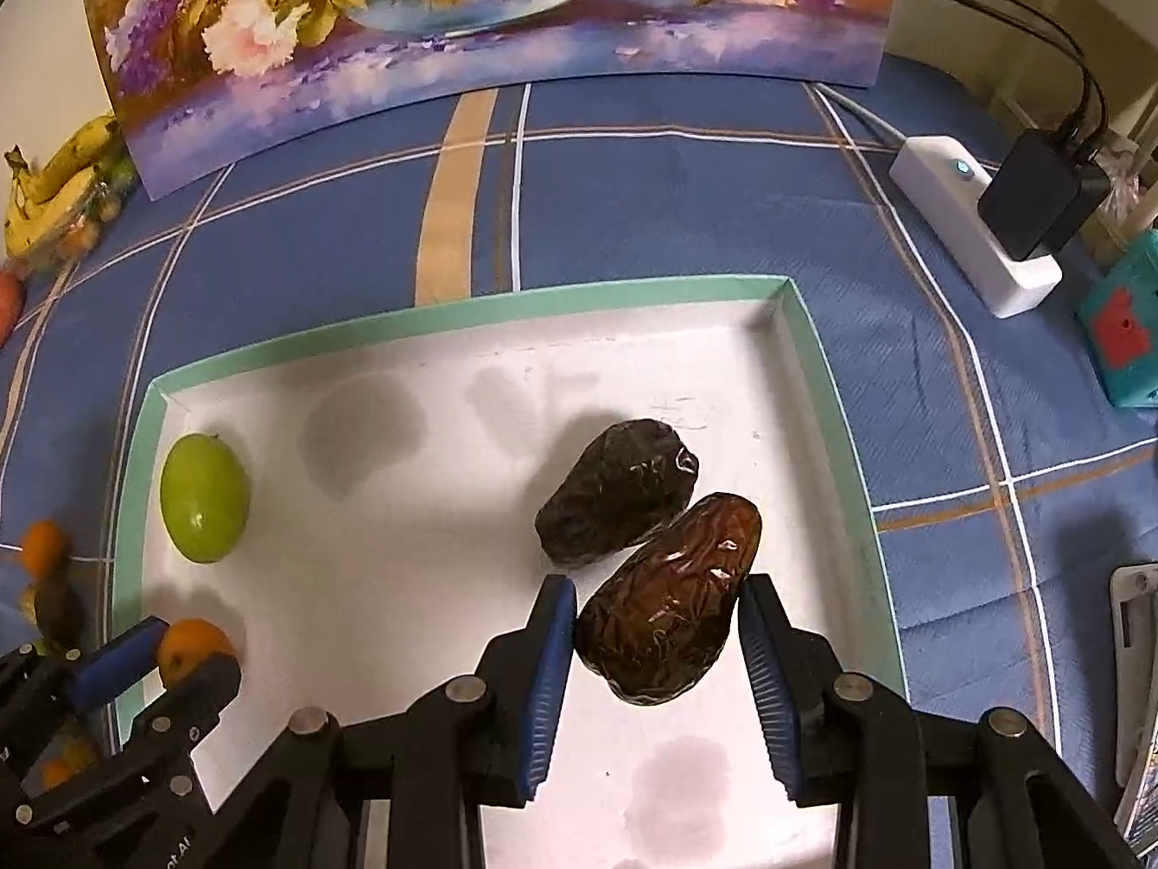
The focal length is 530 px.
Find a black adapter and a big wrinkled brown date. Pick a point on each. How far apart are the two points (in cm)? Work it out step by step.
Black adapter: pixel (1040, 196), depth: about 17.6 cm
Big wrinkled brown date: pixel (656, 625), depth: about 10.5 cm
Difference across the image: about 23.8 cm
Depth difference = 17.6 - 10.5 = 7.1 cm
Total distance = sqrt(difference across the image^2 + depth difference^2) = sqrt(23.8^2 + 7.1^2) = 24.8 cm
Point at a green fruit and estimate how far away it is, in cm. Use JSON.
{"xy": [205, 488], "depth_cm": 14.4}
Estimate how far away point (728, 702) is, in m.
0.160
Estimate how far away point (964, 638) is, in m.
0.172
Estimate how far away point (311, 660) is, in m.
0.155
